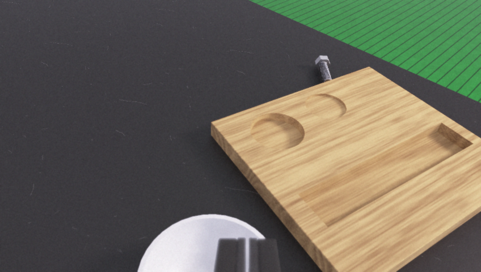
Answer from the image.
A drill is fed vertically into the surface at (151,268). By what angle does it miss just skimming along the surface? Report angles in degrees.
About 22°
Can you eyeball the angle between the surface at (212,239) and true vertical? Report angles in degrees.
About 34°
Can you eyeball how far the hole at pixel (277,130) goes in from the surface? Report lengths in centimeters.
About 1 cm
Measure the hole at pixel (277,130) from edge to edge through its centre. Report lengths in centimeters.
About 5 cm
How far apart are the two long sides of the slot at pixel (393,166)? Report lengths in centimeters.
About 3 cm
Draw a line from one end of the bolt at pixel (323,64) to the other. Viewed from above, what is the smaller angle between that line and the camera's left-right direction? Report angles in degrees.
About 89°
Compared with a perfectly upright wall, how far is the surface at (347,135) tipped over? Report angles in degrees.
About 90°
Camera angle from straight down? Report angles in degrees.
About 48°
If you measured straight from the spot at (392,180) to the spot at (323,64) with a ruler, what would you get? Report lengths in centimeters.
About 18 cm
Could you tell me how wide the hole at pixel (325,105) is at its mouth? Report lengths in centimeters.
About 4 cm
